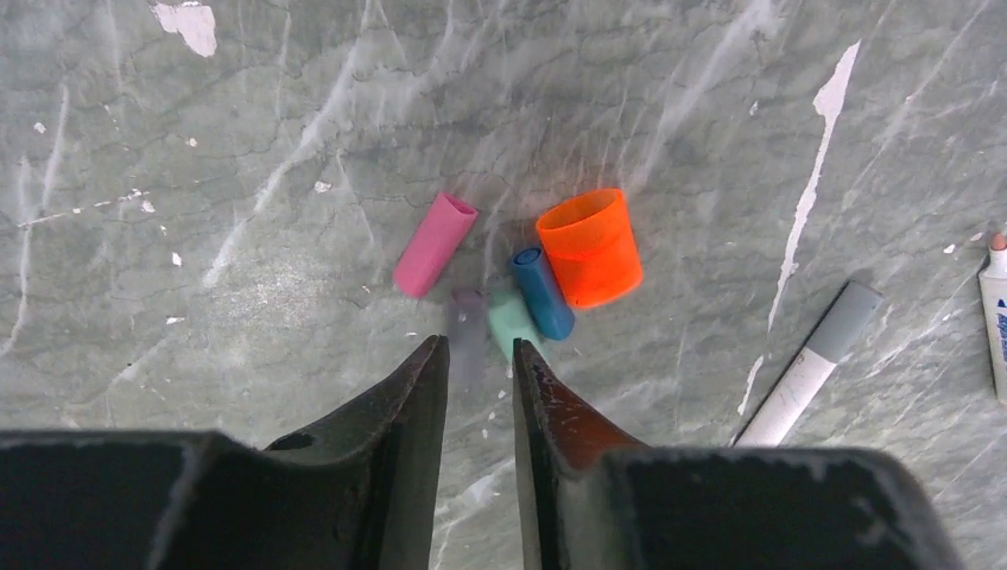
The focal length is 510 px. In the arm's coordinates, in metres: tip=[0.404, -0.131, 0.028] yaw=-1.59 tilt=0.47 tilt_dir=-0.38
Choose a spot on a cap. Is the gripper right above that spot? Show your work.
Cap: at (586, 230)
Going straight down, the gripper lands at: (472, 313)
Offset right in the image ≈ 0.030 m
Offset up in the image ≈ 0.032 m
Image right, in the arm's axes = (cos(yaw), sin(yaw)) = (cos(-1.59), sin(-1.59)) = (-0.019, -1.000)
Image up, in the arm's axes = (-sin(yaw), cos(yaw)) = (1.000, -0.019)
Move = offset right × image right + offset up × image up = 0.030 × (-0.019, -1.000) + 0.032 × (1.000, -0.019) = (0.031, -0.031) m
New position = tip + move = (0.404, -0.131) + (0.031, -0.031) = (0.435, -0.162) m
Distance to move = √(0.031² + (-0.031)²) = 0.044 m
Lined up (within 0.02 m)? 0.044 ≥ 0.02, so no
